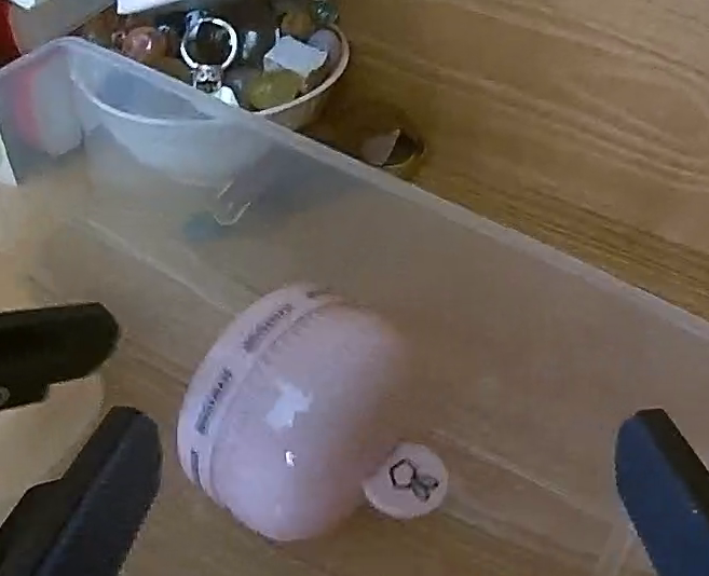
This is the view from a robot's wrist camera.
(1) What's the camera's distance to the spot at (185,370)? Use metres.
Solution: roughly 0.216 metres
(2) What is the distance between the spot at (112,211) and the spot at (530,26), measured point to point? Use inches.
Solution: roughly 7.3 inches
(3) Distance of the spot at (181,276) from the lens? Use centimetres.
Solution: roughly 24.3 centimetres
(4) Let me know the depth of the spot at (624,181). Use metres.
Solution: roughly 0.271 metres
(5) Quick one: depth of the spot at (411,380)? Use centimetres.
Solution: roughly 15.9 centimetres
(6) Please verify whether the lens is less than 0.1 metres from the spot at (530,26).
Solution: no
